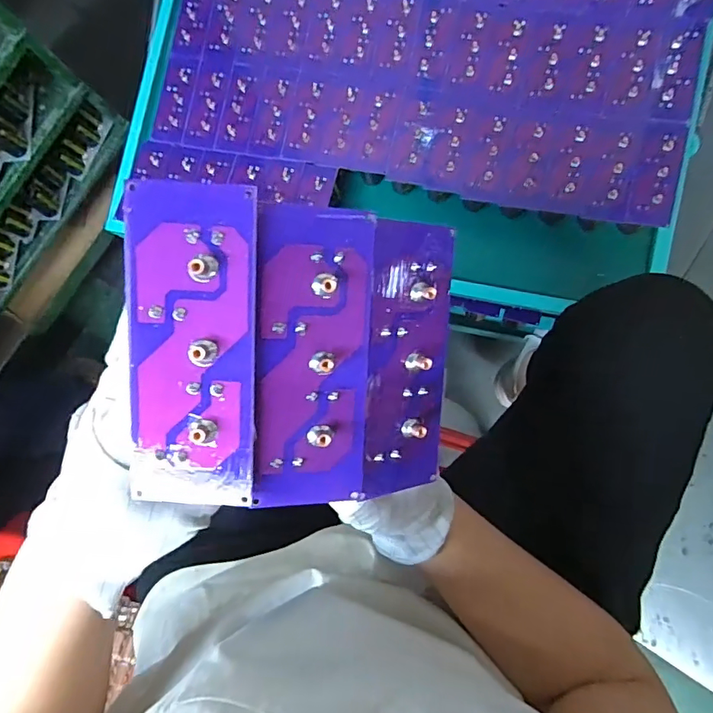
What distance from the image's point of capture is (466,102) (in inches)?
27.84

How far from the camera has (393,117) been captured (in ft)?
2.37

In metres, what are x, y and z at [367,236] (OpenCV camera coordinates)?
(0.005, -0.054, 0.224)

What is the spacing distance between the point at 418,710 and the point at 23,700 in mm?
208

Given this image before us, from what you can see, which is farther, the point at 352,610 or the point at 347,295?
the point at 352,610

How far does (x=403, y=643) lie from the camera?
293 millimetres

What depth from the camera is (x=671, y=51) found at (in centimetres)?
65.6

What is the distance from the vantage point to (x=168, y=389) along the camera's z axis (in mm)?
218

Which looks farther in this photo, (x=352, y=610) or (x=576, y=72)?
(x=576, y=72)

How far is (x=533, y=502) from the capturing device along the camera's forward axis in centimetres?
45.7

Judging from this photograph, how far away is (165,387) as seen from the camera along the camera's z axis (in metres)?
0.22

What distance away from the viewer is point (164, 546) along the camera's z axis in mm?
253

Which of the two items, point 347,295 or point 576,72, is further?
point 576,72

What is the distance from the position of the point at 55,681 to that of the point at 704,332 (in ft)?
1.73

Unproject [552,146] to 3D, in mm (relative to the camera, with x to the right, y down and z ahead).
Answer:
(265, -282, 670)

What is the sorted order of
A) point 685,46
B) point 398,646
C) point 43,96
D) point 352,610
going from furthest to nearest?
point 43,96 > point 685,46 > point 352,610 > point 398,646

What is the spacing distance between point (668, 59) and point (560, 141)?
0.564ft

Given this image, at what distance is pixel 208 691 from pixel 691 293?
1.522ft

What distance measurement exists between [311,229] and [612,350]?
0.35 m

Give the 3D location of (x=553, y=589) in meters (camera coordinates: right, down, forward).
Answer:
(0.132, 0.157, 0.324)

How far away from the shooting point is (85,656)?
27.1 cm

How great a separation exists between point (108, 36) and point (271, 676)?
1580 millimetres

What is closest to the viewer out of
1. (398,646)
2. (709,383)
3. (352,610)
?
(398,646)
